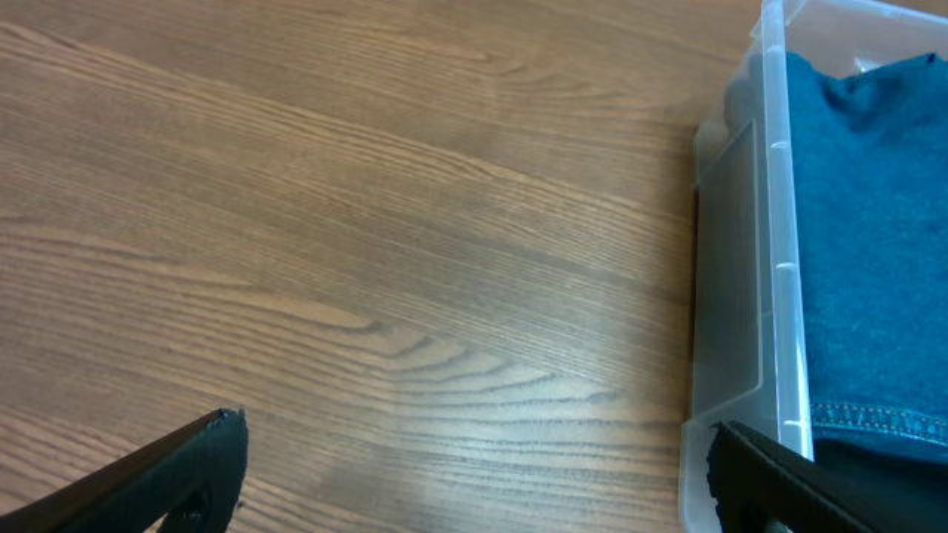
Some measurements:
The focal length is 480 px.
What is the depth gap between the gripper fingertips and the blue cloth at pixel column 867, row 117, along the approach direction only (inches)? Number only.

11.1

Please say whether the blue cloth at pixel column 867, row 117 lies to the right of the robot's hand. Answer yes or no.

yes

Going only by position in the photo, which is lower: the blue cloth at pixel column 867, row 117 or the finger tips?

the finger tips

